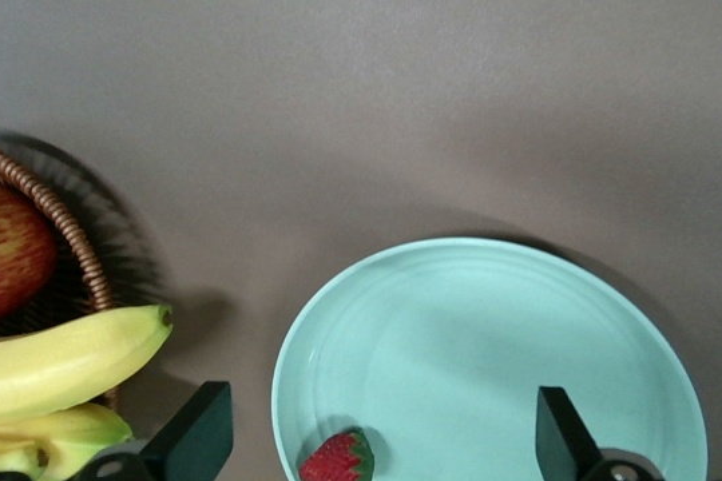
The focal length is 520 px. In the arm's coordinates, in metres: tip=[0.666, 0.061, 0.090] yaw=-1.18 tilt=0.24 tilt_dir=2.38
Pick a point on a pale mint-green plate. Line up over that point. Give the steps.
Pale mint-green plate: pixel (519, 334)
Going straight down, the gripper lands at: (436, 315)
Offset right in the image: about 0.039 m
Offset up in the image: about -0.007 m
Image right, in the arm's axes = (cos(yaw), sin(yaw)) = (cos(-1.18), sin(-1.18)) = (0.381, -0.925)
Image up, in the arm's axes = (-sin(yaw), cos(yaw)) = (0.925, 0.381)
Move = offset right * image right + offset up * image up = 0.039 * (0.381, -0.925) + (-0.007) * (0.925, 0.381) = (0.008, -0.039) m
Goal = tip + move = (0.666, 0.061) + (0.008, -0.039) = (0.674, 0.022) m
Length of the move = sqrt(0.008^2 + (-0.039)^2) = 0.040 m
Lined up before the move (within 0.02 m)? 0.040 >= 0.02, so no
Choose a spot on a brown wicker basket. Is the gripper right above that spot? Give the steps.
Brown wicker basket: pixel (64, 241)
Going straight down, the gripper lands at: (436, 315)
Offset right in the image: about -0.197 m
Offset up in the image: about 0.034 m
Image right, in the arm's axes = (cos(yaw), sin(yaw)) = (cos(-1.18), sin(-1.18)) = (0.381, -0.925)
Image up, in the arm's axes = (-sin(yaw), cos(yaw)) = (0.925, 0.381)
Move = offset right * image right + offset up * image up = -0.197 * (0.381, -0.925) + 0.034 * (0.925, 0.381) = (-0.044, 0.195) m
Goal = tip + move = (0.666, 0.061) + (-0.044, 0.195) = (0.622, 0.256) m
Length of the move = sqrt((-0.044)^2 + 0.195^2) = 0.200 m
Lined up (within 0.02 m)? 0.200 >= 0.02, so no
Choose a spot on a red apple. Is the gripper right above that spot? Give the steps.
Red apple: pixel (11, 255)
Going straight down, the gripper lands at: (436, 315)
Offset right in the image: about -0.196 m
Offset up in the image: about 0.033 m
Image right, in the arm's axes = (cos(yaw), sin(yaw)) = (cos(-1.18), sin(-1.18)) = (0.381, -0.925)
Image up, in the arm's axes = (-sin(yaw), cos(yaw)) = (0.925, 0.381)
Move = offset right * image right + offset up * image up = -0.196 * (0.381, -0.925) + 0.033 * (0.925, 0.381) = (-0.044, 0.194) m
Goal = tip + move = (0.666, 0.061) + (-0.044, 0.194) = (0.622, 0.255) m
Length of the move = sqrt((-0.044)^2 + 0.194^2) = 0.199 m
Lined up (within 0.02 m)? 0.199 >= 0.02, so no
